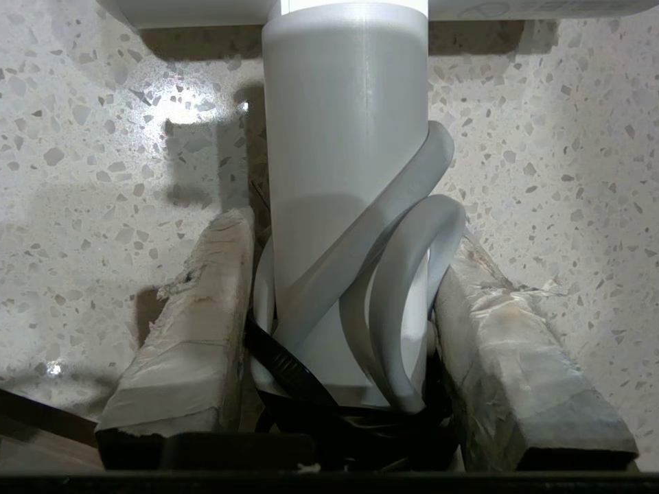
Operator: Estimate how far from the lens the surface at column 84, row 375 is. Use mm. Roughly is fine.
Robot: 144 mm.
Operator: From where this photo was taken, how far away is the surface at column 8, row 452 (mm)? Roughly is fine.
Robot: 140 mm.
Operator: Say the depth of the surface at column 500, row 197. Use mm. Roughly is fine.
Robot: 164 mm.
Operator: In this photo, does the surface at column 11, row 248 lie less than 300 mm from the point the shot was taken from?
Robot: Yep.
